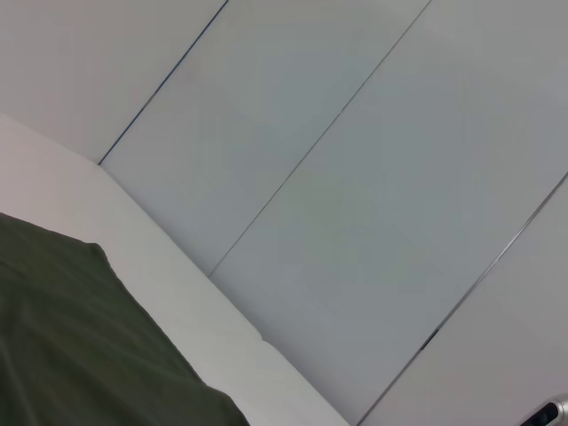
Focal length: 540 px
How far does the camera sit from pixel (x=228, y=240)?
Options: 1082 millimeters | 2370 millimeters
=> 1082 millimeters
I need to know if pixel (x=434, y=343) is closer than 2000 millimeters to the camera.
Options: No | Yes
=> Yes
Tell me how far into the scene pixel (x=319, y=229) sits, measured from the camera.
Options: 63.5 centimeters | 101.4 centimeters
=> 101.4 centimeters
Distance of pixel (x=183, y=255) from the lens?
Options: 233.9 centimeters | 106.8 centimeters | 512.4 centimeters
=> 106.8 centimeters
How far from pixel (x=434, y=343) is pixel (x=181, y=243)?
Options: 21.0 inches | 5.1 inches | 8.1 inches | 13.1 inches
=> 21.0 inches
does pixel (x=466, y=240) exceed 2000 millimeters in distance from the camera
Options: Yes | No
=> No
